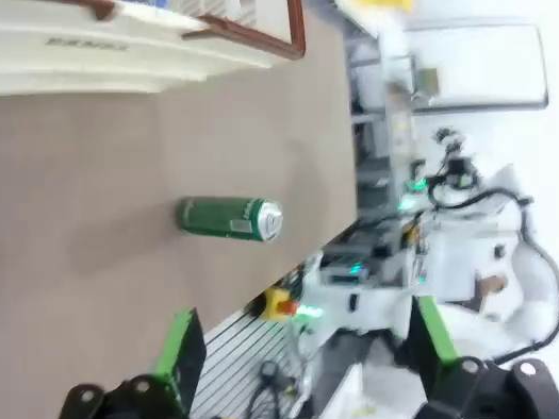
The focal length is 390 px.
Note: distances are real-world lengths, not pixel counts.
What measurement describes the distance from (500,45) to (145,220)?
431.5 cm

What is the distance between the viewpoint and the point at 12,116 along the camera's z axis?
29.1cm

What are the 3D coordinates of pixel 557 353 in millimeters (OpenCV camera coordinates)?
(3017, 1573, 3216)

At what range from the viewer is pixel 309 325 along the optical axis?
1078mm

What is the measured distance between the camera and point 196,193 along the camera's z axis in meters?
0.535

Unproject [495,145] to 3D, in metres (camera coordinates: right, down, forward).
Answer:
(2.340, -0.699, 3.696)

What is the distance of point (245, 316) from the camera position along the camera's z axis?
885 mm

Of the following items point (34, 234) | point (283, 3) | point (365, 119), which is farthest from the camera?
point (365, 119)

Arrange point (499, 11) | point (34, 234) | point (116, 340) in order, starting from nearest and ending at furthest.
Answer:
point (34, 234) → point (116, 340) → point (499, 11)

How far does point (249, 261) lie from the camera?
0.658 meters

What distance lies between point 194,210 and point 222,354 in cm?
45.2

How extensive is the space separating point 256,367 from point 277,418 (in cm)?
22.6

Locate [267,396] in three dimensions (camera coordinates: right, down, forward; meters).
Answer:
(-0.033, 0.507, 0.965)

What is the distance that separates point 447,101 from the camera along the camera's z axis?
3.886m

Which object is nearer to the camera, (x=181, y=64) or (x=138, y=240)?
(x=181, y=64)

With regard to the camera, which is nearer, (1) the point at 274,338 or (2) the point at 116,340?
(2) the point at 116,340

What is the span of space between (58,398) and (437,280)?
3.059 m

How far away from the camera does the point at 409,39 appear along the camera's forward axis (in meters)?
3.955

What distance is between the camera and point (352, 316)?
102.2 cm

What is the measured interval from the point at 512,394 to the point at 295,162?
74.0 cm

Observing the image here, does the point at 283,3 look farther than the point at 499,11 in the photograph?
No

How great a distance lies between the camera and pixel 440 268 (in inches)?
115.37

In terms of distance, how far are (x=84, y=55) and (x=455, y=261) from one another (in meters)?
3.099
